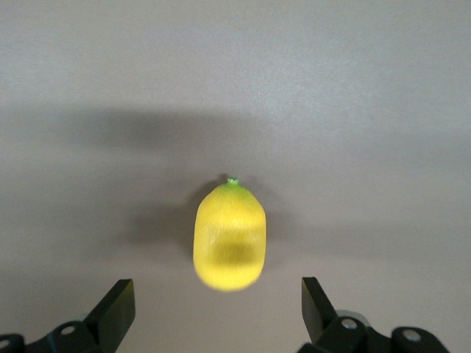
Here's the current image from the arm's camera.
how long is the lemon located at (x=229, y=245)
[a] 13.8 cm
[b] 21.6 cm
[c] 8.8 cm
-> [c] 8.8 cm
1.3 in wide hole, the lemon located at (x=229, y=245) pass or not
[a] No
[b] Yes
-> [a] No
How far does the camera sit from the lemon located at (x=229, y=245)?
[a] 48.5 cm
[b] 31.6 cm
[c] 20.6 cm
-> [c] 20.6 cm
